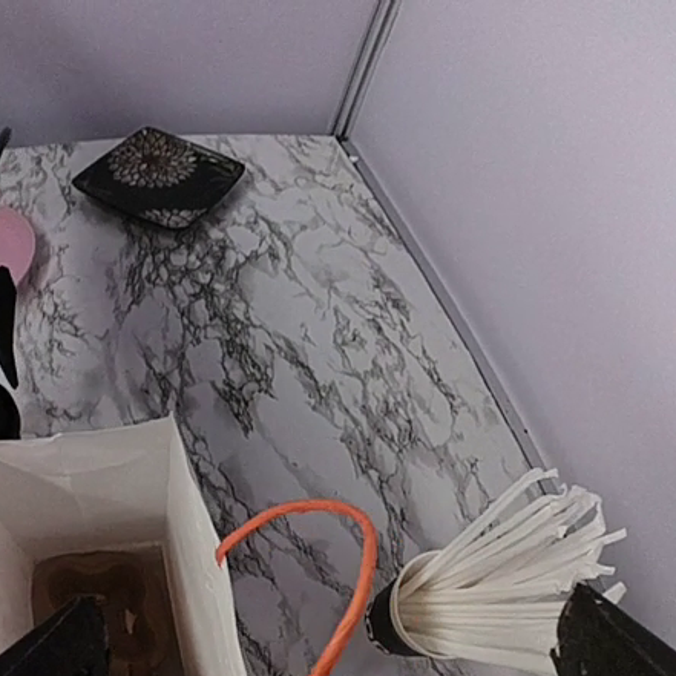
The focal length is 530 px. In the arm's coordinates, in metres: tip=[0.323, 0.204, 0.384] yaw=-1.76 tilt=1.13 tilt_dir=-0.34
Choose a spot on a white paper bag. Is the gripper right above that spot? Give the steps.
White paper bag: pixel (16, 505)
Spot straight below the gripper: (251, 668)
Error right in the picture ≈ -0.128 m
Error up in the picture ≈ 0.080 m
Picture right, in the arm's axes = (cos(yaw), sin(yaw)) = (cos(-1.76), sin(-1.76)) = (-0.188, -0.982)
Picture up, in the arm's axes = (-sin(yaw), cos(yaw)) = (0.982, -0.188)
Move = error right × picture right + error up × picture up = -0.128 × (-0.188, -0.982) + 0.080 × (0.982, -0.188) = (0.103, 0.111) m
New position = tip + move = (0.323, 0.204) + (0.103, 0.111) = (0.426, 0.315) m
Length of the move = √(0.103² + 0.111²) = 0.151 m
Lined up (within 0.02 m)? 0.151 ≥ 0.02, so no
